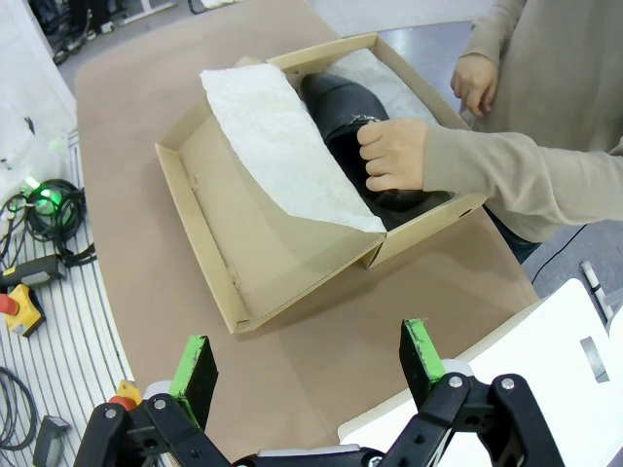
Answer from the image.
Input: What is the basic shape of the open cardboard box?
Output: Rectangular
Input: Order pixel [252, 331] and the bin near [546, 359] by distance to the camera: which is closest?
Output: The bin near [546, 359].
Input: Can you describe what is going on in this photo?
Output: A person in a beige long-sleeved top is reaching into an open cardboard box that holds a black item and white paper. The box sits on a brown table, with a white box nearby and cables and other equipment off to the left. Two black gripper fingers with green on them show at the bottom of the view.
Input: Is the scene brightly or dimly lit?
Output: Brightly lit
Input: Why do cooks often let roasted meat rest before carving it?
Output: Resting helps the meat keep more of its juices when it is cut.
